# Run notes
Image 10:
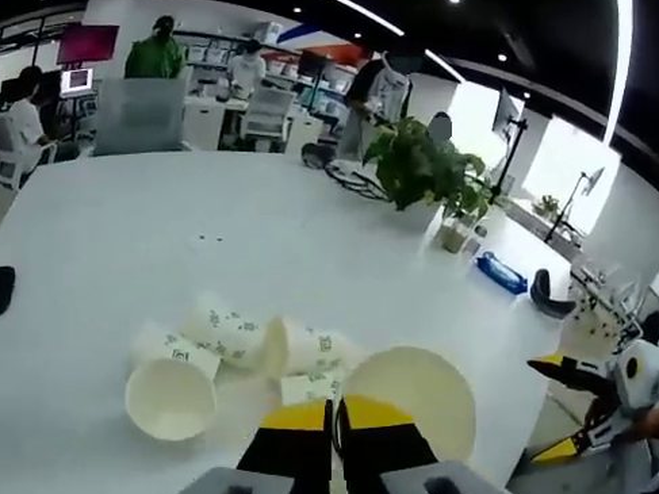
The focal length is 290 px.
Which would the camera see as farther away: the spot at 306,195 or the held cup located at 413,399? The spot at 306,195
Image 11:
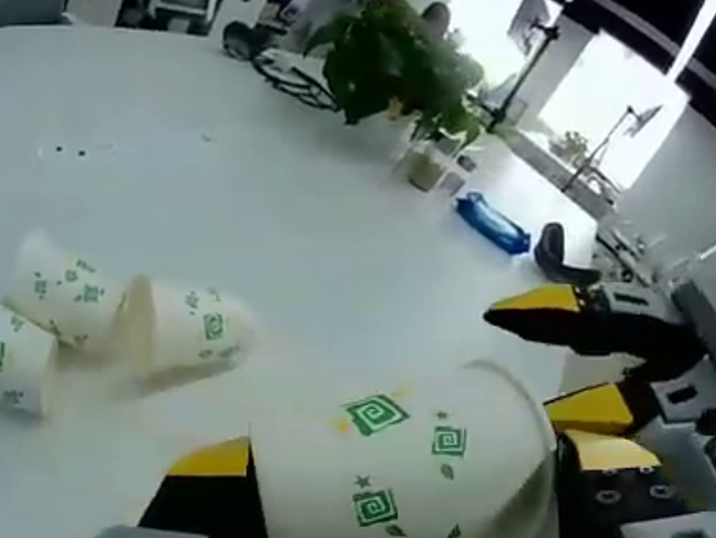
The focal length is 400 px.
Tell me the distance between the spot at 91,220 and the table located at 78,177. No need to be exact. Roughly 79 mm
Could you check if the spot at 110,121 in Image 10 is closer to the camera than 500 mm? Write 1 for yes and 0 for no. 0
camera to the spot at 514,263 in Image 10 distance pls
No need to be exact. Roughly 916 mm
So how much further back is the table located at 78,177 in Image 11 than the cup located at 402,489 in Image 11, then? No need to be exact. Roughly 277 mm
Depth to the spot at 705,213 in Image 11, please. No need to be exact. Roughly 3740 mm
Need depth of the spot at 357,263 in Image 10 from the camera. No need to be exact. Roughly 577 mm
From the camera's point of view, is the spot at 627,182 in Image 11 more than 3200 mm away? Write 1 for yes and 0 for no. 1
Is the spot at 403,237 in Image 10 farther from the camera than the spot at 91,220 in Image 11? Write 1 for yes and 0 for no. 1
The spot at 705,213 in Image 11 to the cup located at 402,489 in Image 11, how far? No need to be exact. Roughly 5843 mm
